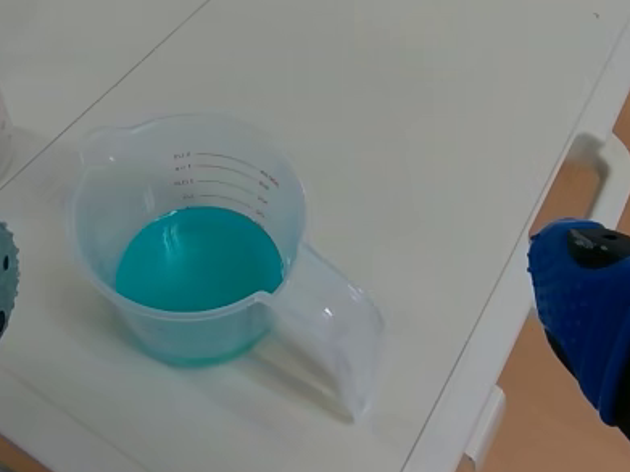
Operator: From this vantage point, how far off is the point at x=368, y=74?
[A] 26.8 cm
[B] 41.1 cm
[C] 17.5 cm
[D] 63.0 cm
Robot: [B]
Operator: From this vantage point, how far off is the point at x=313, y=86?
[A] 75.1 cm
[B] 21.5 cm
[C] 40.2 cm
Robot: [C]
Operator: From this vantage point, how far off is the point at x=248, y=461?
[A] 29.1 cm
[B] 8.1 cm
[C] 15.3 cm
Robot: [A]
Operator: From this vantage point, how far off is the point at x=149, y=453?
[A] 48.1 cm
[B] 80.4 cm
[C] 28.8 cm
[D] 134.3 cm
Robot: [C]
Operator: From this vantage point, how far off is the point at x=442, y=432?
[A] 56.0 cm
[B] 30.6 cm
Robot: [B]
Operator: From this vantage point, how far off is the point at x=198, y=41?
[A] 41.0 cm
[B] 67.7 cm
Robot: [A]
